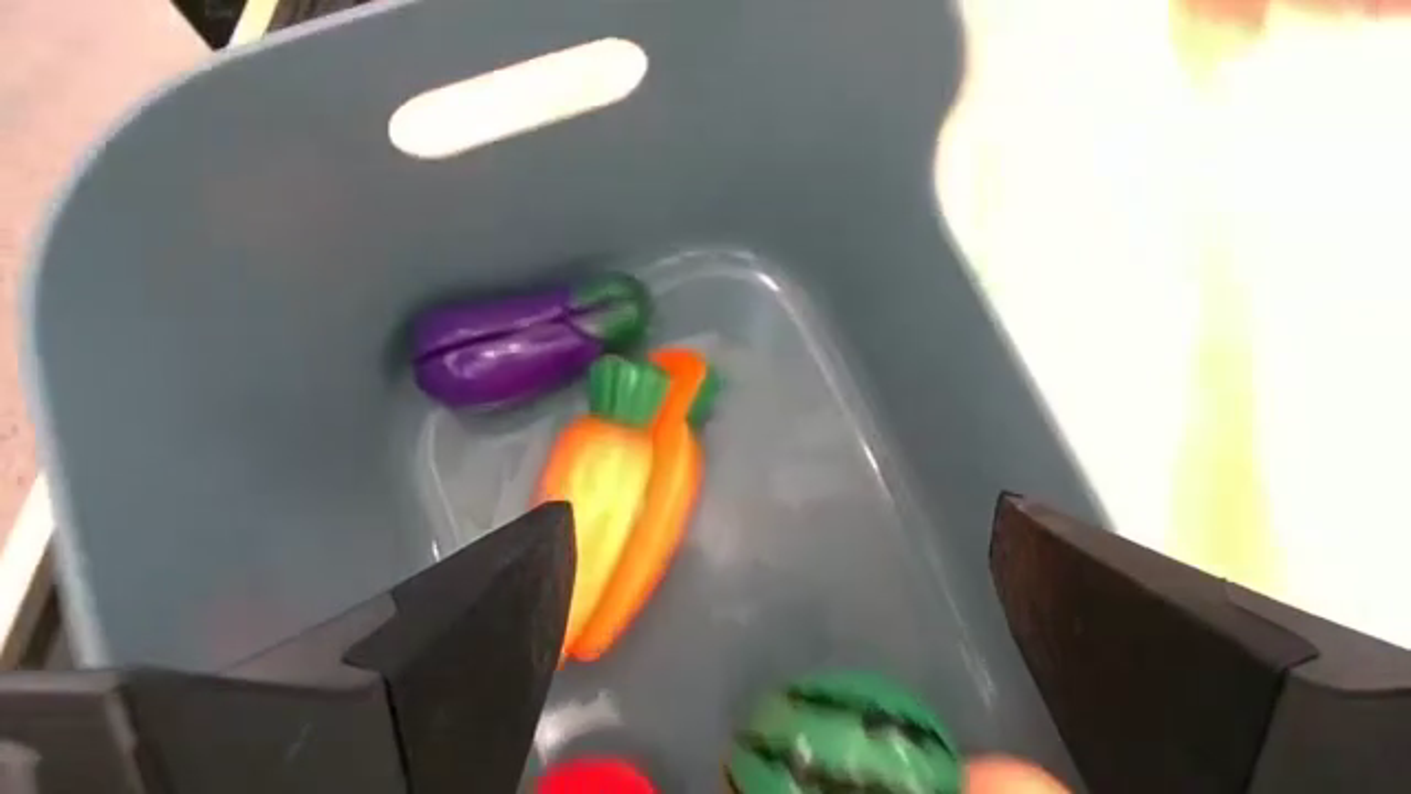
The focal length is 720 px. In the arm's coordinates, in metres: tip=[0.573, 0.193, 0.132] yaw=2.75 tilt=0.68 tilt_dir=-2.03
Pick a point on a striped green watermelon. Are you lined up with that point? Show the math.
Striped green watermelon: pixel (841, 737)
Where the gripper would land if lowered vertically: (724, 590)
Offset right in the image: about 0.024 m
Offset up in the image: about -0.037 m
Image right, in the arm's axes = (cos(yaw), sin(yaw)) = (cos(2.75), sin(2.75)) = (-0.924, 0.382)
Image up, in the arm's axes = (-sin(yaw), cos(yaw)) = (-0.382, -0.924)
Move = offset right * image right + offset up * image up = 0.024 * (-0.924, 0.382) + (-0.037) * (-0.382, -0.924) = (-0.008, 0.043) m
New position = tip + move = (0.573, 0.193) + (-0.008, 0.043) = (0.565, 0.236) m
Length of the move = sqrt((-0.008)^2 + 0.043^2) = 0.044 m
Lined up (within 0.02 m)? 0.044 >= 0.02, so no
